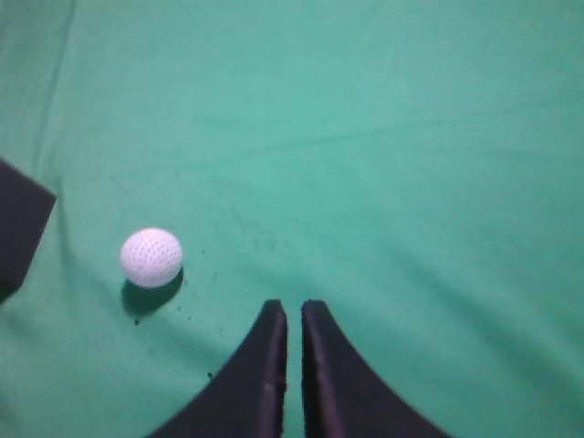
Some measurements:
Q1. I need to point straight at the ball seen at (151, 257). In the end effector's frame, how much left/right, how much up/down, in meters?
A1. 0.085 m to the left / 0.077 m down

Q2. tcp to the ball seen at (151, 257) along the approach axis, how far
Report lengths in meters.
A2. around 0.148 m

